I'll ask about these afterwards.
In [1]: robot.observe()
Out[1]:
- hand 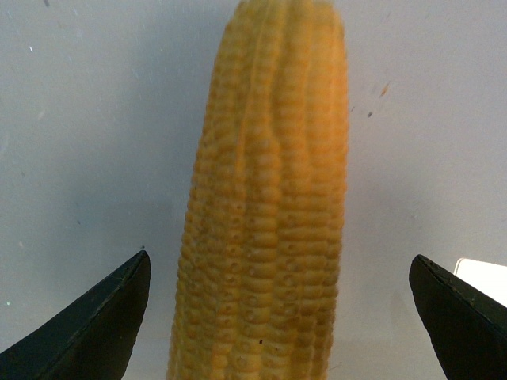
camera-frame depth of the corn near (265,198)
The camera is 76 mm from the corn near (265,198).
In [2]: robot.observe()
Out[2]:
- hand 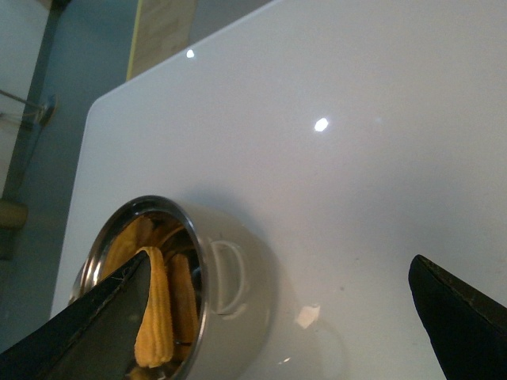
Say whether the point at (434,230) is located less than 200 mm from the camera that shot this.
No
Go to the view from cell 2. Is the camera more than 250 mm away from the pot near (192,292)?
Yes
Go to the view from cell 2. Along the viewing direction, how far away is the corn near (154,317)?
Roughly 368 mm from the viewpoint.
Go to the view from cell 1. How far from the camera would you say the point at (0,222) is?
Looks like 121 mm.
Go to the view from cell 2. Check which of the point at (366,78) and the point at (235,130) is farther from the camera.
The point at (235,130), it's more distant.
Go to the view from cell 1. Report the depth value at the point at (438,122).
It's about 123 mm away.
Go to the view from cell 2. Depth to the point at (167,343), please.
Somewhere near 366 mm.
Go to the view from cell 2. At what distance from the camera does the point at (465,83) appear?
About 353 mm.
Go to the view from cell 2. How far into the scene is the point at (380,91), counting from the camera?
406 mm or so.
